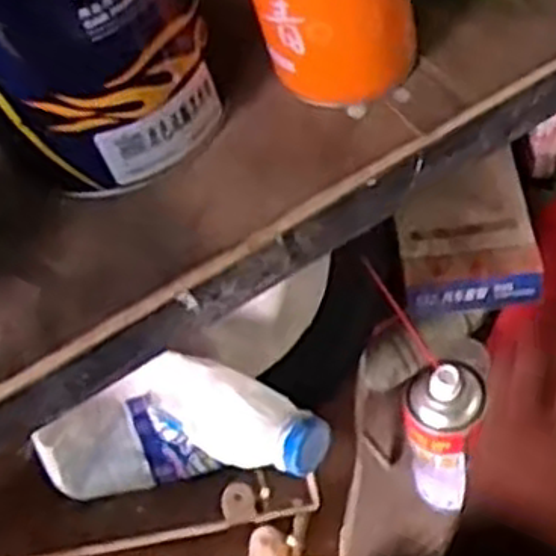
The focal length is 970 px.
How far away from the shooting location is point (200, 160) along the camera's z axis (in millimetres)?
436

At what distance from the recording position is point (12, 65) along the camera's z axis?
38.7cm

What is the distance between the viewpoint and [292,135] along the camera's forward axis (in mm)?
429

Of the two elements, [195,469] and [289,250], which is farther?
[195,469]

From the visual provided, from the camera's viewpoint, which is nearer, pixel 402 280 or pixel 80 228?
pixel 80 228

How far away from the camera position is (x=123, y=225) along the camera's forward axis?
415 millimetres

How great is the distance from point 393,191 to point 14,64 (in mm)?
161

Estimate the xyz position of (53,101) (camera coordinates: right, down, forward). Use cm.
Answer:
(-8.5, -6.8, 39.2)

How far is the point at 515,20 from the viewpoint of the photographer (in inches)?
17.51

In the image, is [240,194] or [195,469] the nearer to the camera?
[240,194]

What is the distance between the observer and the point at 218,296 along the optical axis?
0.42m

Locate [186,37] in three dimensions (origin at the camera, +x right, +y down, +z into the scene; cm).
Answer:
(-3.6, -9.8, 40.7)

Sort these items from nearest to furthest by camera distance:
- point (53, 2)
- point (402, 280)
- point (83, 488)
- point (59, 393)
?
point (53, 2) < point (59, 393) < point (83, 488) < point (402, 280)

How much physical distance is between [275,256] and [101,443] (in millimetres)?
368

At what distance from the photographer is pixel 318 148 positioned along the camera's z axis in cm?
42.2

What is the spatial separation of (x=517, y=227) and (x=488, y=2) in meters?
0.39

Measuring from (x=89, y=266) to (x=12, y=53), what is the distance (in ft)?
0.28

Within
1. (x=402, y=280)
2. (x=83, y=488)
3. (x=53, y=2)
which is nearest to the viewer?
(x=53, y=2)

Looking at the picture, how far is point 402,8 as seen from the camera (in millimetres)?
416

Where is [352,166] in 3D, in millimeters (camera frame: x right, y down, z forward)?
(32, -47, 413)

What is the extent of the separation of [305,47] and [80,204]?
0.385 feet

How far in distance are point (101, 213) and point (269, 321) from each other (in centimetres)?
29.3

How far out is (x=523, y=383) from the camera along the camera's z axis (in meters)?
0.44
